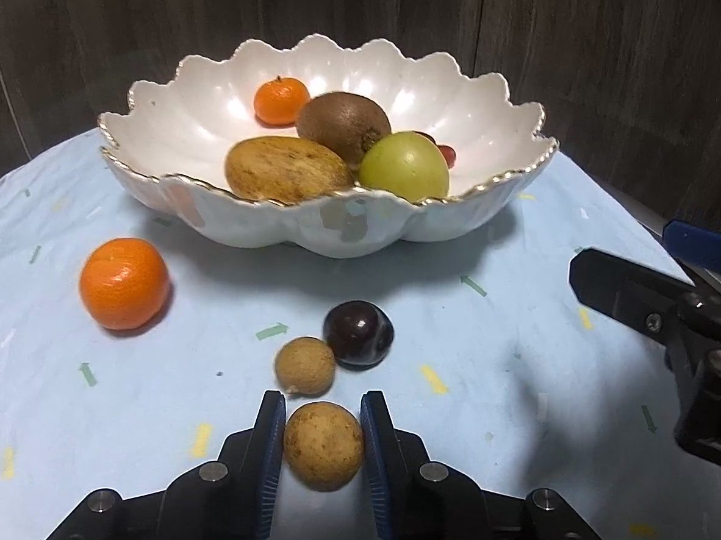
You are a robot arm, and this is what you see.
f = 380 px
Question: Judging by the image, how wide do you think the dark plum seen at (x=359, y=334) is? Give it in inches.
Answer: About 1.0 in across.

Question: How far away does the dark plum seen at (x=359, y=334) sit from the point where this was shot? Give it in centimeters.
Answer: Depth: 13.8 cm.

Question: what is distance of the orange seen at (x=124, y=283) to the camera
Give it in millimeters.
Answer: 145 mm or so.

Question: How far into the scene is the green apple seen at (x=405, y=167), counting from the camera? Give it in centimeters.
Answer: I'd estimate 17.0 cm.

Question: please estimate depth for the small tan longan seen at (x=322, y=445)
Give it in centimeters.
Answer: I'd estimate 10.3 cm.

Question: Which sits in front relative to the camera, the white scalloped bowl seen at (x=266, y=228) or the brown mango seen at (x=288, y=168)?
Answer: The white scalloped bowl is the nearer one.

